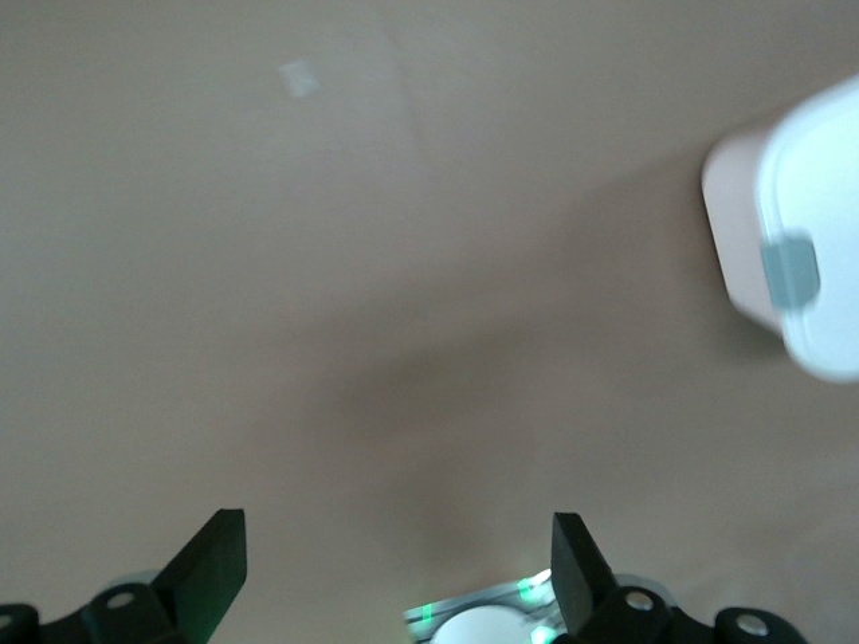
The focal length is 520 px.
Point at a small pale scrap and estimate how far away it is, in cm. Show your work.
Location: (299, 79)
Edges: (292, 62), (308, 94)
Size in the image = √((308 − 292)² + (94 − 62)²) = 36 px
True size ≈ 3.2 cm
Depth = focal length × true size / size in the image = 520 × 3.2 / 36 = 46.2 cm
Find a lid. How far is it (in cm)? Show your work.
Location: (810, 161)
Edges: (807, 101), (807, 369)
Size in the image = 369 − 101 = 268 px
True size ≈ 21.9 cm
Depth = focal length × true size / size in the image = 520 × 21.9 / 268 = 42.5 cm
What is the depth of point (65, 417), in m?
0.58
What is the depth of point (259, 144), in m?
0.51
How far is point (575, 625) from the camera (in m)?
0.09
